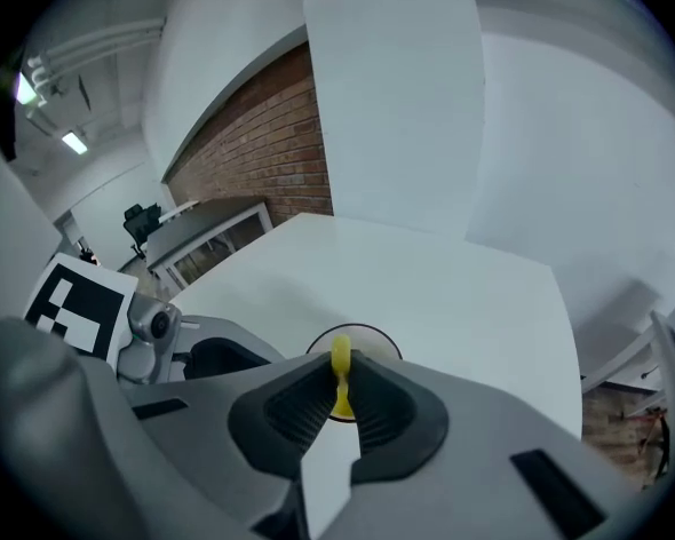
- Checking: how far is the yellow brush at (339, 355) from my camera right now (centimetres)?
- 9.0 centimetres
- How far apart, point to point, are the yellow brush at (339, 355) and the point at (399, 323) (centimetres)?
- 17.6 centimetres
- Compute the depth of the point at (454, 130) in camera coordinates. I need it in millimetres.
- 232 millimetres
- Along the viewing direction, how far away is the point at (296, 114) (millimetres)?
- 565 millimetres
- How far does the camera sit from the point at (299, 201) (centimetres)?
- 88.7 centimetres
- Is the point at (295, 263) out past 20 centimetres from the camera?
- yes
